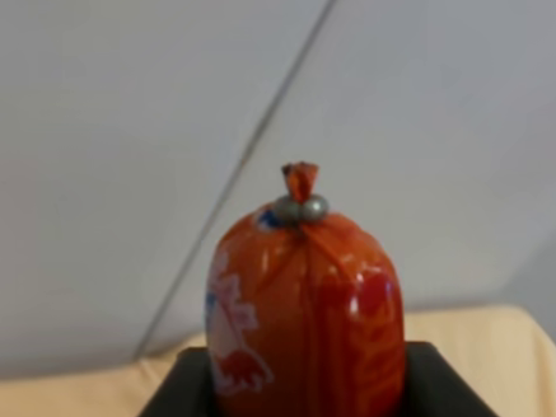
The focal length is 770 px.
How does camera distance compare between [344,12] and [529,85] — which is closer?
[344,12]

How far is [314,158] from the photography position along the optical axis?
1.688ft

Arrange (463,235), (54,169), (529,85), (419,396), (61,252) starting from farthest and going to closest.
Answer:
(463,235) > (529,85) > (61,252) > (54,169) > (419,396)

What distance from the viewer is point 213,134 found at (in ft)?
1.494

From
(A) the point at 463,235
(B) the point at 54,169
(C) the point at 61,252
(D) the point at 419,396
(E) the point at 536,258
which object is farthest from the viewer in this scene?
(E) the point at 536,258

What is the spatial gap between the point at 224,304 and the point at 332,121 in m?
0.405

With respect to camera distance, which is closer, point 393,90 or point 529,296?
point 393,90

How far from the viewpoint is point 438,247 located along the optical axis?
687 mm

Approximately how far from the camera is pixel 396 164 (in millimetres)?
564

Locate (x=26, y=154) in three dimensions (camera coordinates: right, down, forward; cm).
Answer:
(-13.0, -2.8, 40.4)

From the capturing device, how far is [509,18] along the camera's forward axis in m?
0.503

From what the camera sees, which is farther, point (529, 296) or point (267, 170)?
point (529, 296)

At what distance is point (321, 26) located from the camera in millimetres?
434

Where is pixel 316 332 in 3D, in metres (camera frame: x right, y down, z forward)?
(0.005, 0.015, 0.094)

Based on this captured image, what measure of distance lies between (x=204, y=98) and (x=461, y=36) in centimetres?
17.6

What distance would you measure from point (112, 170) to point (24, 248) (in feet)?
0.232

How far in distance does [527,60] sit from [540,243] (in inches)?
11.38

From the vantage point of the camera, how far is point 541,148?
2.113 feet

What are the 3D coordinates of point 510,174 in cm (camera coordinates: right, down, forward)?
(19.6, -2.8, 65.3)

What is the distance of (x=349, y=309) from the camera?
95 millimetres

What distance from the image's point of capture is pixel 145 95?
0.412 metres

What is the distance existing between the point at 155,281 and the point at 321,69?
187 mm

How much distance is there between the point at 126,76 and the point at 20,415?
22.3 cm
